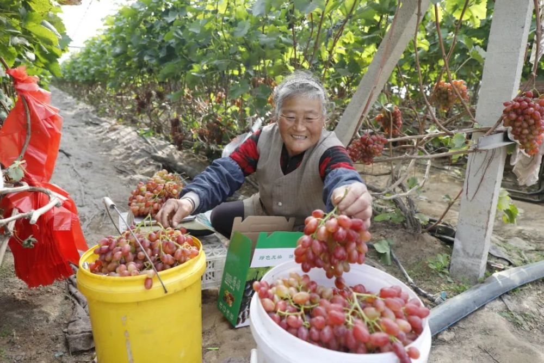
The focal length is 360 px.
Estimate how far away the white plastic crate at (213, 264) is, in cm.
243.8
